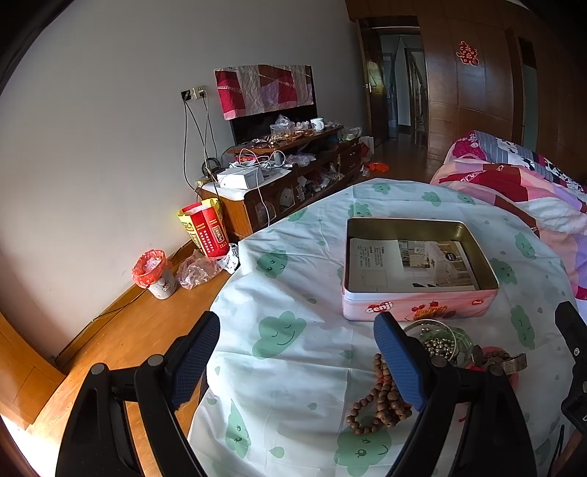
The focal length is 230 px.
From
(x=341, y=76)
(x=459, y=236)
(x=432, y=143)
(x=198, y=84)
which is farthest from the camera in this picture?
(x=432, y=143)

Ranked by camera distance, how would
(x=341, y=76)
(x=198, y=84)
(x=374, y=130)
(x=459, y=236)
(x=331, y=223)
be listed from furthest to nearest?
1. (x=374, y=130)
2. (x=341, y=76)
3. (x=198, y=84)
4. (x=331, y=223)
5. (x=459, y=236)

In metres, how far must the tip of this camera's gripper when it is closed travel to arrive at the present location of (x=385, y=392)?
0.114

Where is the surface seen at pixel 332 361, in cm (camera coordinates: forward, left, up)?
(20.5, -3.7, -10.9)

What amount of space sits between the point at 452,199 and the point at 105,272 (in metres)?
1.662

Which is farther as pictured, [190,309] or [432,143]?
[432,143]

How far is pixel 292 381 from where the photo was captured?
191 mm

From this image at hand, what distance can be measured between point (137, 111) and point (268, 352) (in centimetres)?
140.9

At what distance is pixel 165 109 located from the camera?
981 mm

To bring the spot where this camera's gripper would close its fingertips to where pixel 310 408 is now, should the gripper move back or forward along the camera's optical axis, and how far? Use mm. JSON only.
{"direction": "forward", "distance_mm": 36}

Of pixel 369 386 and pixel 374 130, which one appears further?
pixel 374 130

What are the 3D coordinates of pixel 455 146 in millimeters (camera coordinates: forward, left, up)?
(1238, -1202, 796)

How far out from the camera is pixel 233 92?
1084mm

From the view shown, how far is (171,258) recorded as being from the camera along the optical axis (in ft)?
4.422

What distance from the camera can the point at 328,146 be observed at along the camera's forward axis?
170.0 centimetres

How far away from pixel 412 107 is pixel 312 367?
526.1 cm

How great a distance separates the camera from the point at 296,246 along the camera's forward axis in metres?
0.357

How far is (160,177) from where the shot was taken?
1142 mm

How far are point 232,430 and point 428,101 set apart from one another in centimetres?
340.6

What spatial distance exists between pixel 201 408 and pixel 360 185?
1.743 feet

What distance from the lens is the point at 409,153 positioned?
2.836 m

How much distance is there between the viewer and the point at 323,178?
1.730 metres

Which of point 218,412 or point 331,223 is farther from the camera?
point 331,223

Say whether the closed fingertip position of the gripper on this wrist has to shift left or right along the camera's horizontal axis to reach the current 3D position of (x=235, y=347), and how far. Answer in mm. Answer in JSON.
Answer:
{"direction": "left", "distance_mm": 68}

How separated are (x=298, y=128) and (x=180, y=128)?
789 mm

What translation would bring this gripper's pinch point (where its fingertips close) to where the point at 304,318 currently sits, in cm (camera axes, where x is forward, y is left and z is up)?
(11.7, -1.0, -4.0)

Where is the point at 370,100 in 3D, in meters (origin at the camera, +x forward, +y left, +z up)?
(2.546, -1.066, 2.164)
